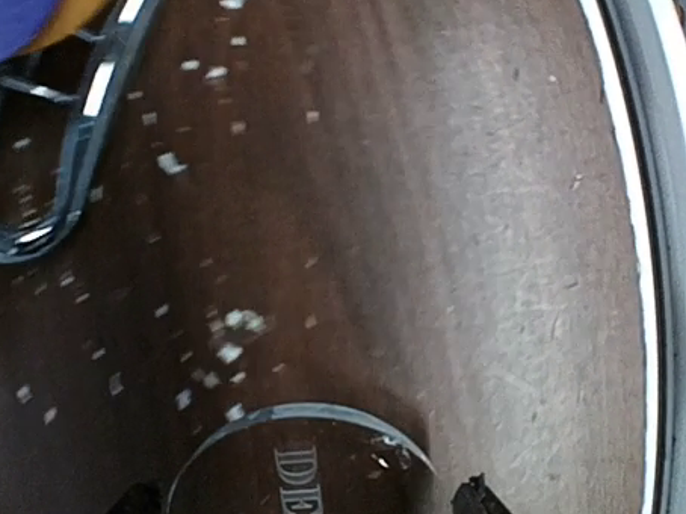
Relative to the camera, pixel [526, 443] sits at a depth of 115 mm.
Between pixel [59, 34] and pixel [588, 182], the one that comes first in depth is pixel [59, 34].
Measured point to point, pixel [43, 466] and pixel [588, 182] are 163 mm apart.
From where the picture was taken, pixel [454, 52] is about 115 mm away.
In this image, the depth of pixel [185, 173] is roughly 116 mm.
Measured in 3D, the distance from pixel [454, 52] to pixel [59, 34] is 88 mm.
